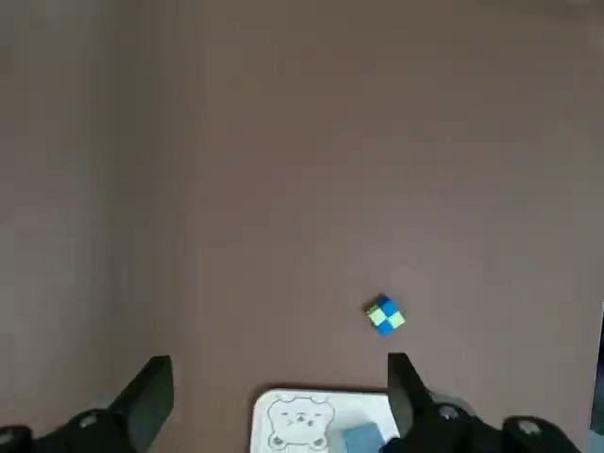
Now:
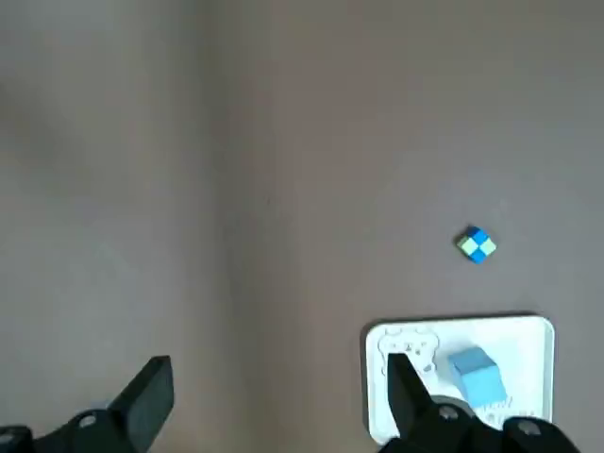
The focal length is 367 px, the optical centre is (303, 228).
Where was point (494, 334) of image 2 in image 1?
hidden
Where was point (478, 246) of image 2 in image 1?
[387, 318]
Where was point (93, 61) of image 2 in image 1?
out of view
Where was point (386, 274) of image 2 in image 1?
[287, 334]
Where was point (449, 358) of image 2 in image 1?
[343, 433]
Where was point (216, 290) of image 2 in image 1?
[89, 329]
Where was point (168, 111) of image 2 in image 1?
[65, 117]
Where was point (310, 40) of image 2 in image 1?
[241, 72]
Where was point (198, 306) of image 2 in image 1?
[64, 345]
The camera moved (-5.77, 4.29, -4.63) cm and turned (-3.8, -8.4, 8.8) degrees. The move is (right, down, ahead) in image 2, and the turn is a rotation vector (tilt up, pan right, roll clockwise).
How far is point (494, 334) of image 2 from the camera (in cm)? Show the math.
Match in image 1: hidden, so can't triangulate
Depth by eye ≈ 60.4 cm
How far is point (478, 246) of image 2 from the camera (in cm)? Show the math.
Match in image 1: (387, 318)
Lens distortion: small
Without the rotation = (387, 318) rotated by (3.8, 8.4, -8.8) degrees = (456, 278)
Shift in y = 278 − 246 = 32 px
Pixels from centre = 278 − 228 = 50 px
Depth = (focal length × move down − pixels from centre × move ahead) ÷ shift = (367 × 4.29 − 50 × (-4.63)) ÷ 32 = (1574.43 − (-231.5)) ÷ 32 = 1805.93 ÷ 32 = 56.4 cm
